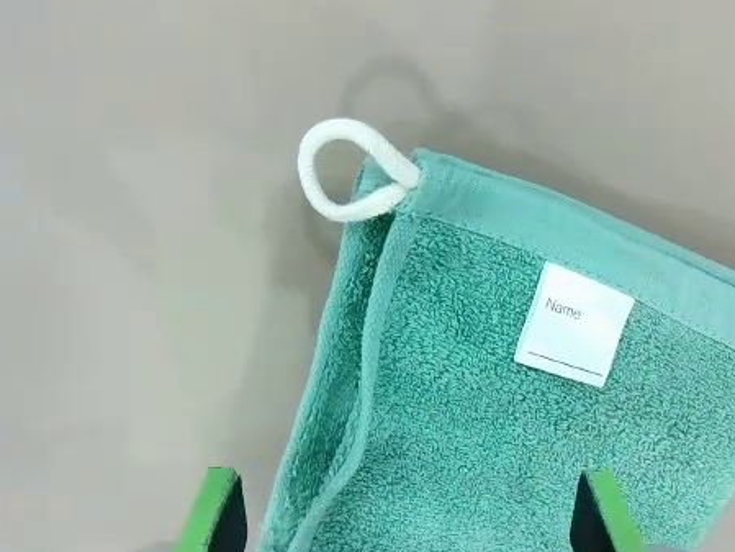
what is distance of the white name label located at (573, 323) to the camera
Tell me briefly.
I'd say 6.6 inches.
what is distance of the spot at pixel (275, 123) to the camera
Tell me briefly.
I'd say 6.8 inches.
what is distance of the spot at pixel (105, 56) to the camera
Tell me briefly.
I'd say 6.6 inches.
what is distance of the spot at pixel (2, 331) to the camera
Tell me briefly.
I'd say 7.9 inches.
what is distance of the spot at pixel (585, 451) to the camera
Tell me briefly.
I'd say 7.1 inches.
